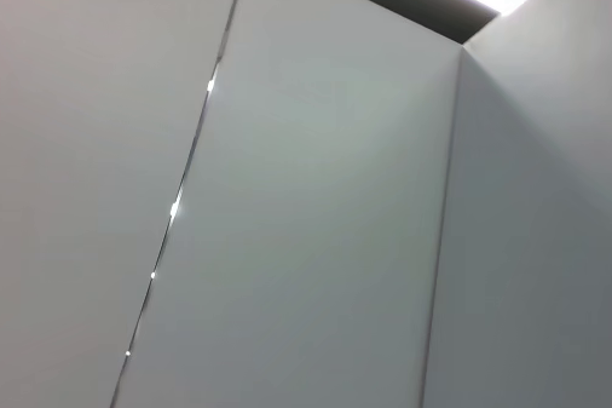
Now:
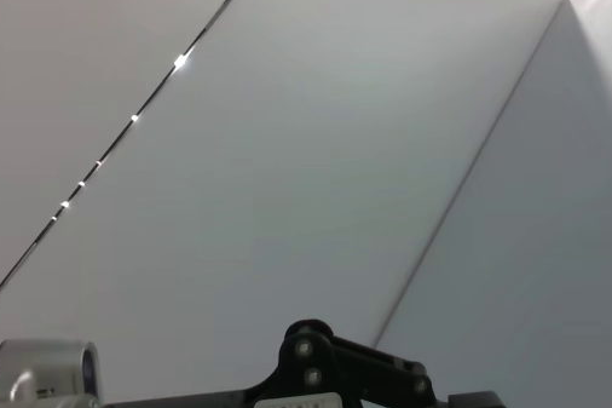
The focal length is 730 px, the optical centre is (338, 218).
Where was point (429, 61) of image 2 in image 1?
[368, 150]
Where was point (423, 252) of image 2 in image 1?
[428, 314]
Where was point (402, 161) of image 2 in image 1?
[378, 244]
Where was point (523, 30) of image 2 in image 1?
[437, 92]
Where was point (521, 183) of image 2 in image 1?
[486, 225]
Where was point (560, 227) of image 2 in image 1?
[531, 254]
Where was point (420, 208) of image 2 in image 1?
[410, 277]
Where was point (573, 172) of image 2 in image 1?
[524, 202]
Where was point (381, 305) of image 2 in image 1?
[409, 376]
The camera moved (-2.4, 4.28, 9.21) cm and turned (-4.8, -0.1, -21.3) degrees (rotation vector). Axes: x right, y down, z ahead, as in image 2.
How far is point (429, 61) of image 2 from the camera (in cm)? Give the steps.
Same point in image 1: (368, 150)
Lens distortion: small
Corrected for the turn = (368, 150) rotated by (4.8, 0.1, 21.3) degrees = (404, 105)
Disparity in y = 105 − 61 = 44 px
Pixels from centre = 105 − 218 = -113 px
Depth = (focal length × move down − pixels from centre × move ahead) ÷ disparity = (730 × 4.28 − (-113) × 9.21) ÷ 44 = (3124.4 − (-1040.73)) ÷ 44 = 4165.13 ÷ 44 = 94.7 cm
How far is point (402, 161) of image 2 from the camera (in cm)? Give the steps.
Same point in image 1: (378, 244)
Lens distortion: small
Corrected for the turn = (378, 244) rotated by (4.8, 0.1, 21.3) degrees = (378, 197)
Disparity in y = 197 − 161 = 36 px
Pixels from centre = 197 − 218 = -21 px
Depth = (focal length × move down − pixels from centre × move ahead) ÷ disparity = (730 × 4.28 − (-21) × 9.21) ÷ 36 = (3124.4 − (-193.41)) ÷ 36 = 3317.81 ÷ 36 = 92.2 cm
